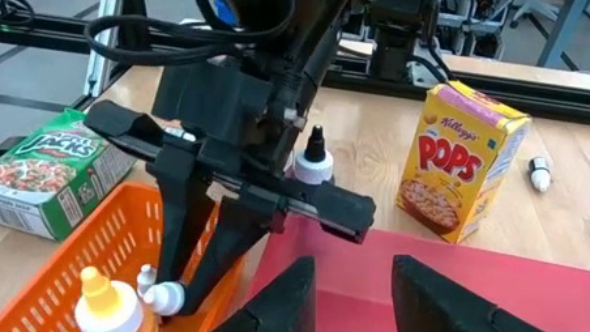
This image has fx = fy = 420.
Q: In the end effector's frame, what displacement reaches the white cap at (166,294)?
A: left 92 millimetres / down 76 millimetres / forward 105 millimetres
